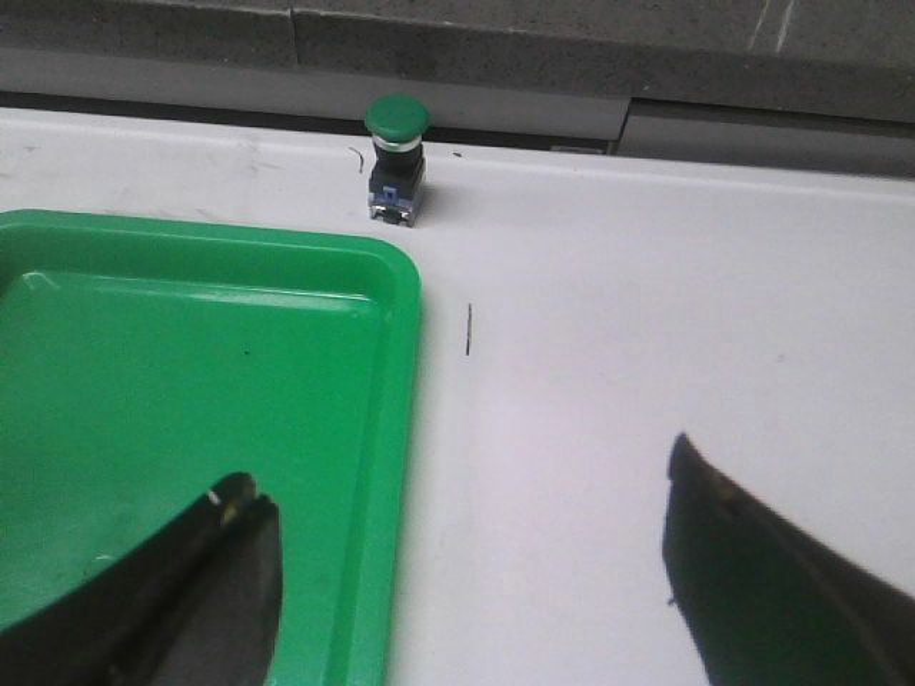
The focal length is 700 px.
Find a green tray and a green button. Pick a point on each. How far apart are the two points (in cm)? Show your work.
Green tray: at (176, 353), depth ≈ 39.1 cm
Green button: at (395, 117), depth ≈ 41.4 cm
Gap across the image ≈ 18.2 cm
Depth gap = 41.4 - 39.1 = 2.3 cm
Total distance = √(gap across the image² + depth gap²) = √(18.2² + 2.3²) = 18.3 cm
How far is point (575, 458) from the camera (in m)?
0.373
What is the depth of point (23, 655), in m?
0.066
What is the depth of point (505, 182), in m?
0.499
